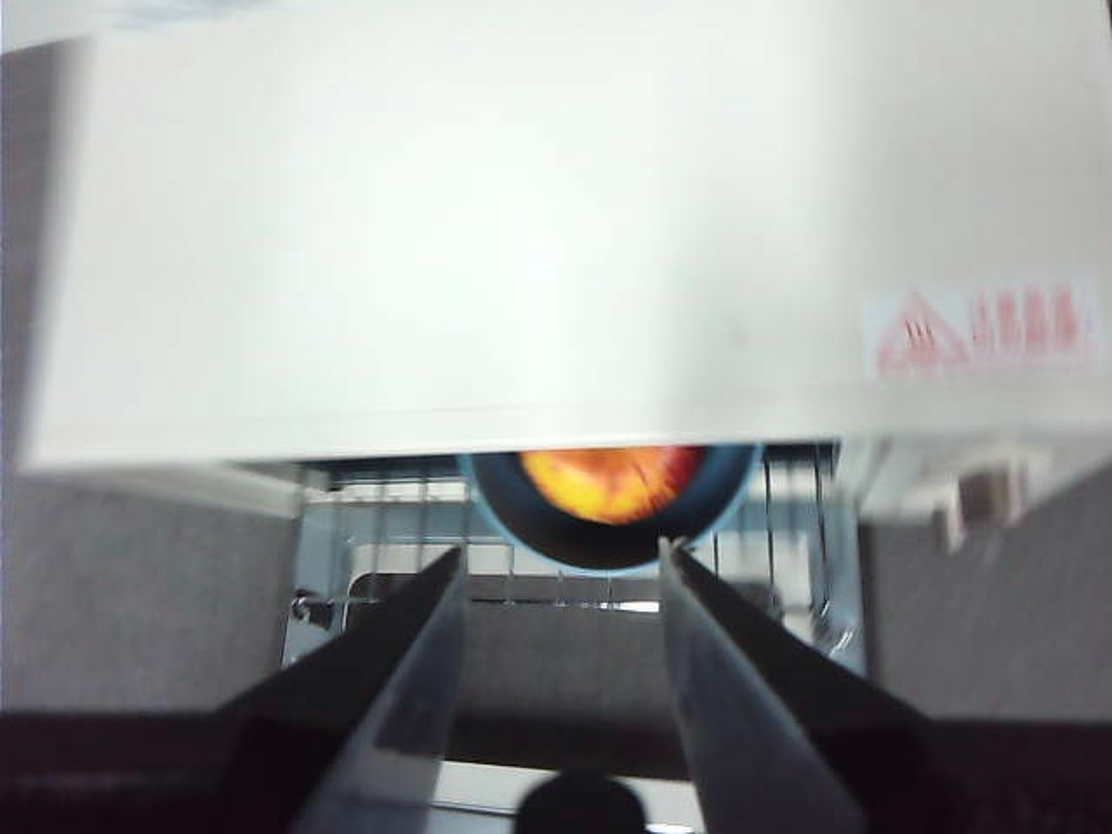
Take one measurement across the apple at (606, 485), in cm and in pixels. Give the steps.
Real size ~ 5.6 cm
Opposite edges: (536, 485), (683, 485)
Size in the image = 683 - 536 = 147 px
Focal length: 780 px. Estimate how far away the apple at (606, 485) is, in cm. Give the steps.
Distance from the camera = focal length * real size / size in the image = 780 * 5.6 / 147 = 29.7 cm
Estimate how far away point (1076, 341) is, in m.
0.195
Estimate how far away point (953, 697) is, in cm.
36.3
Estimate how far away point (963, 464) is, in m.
0.231
